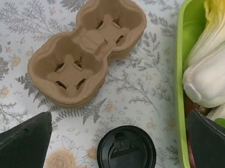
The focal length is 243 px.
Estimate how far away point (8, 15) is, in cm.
44.9
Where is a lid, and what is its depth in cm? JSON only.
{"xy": [126, 155], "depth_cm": 37.8}
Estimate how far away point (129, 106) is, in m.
0.432
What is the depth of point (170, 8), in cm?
51.2
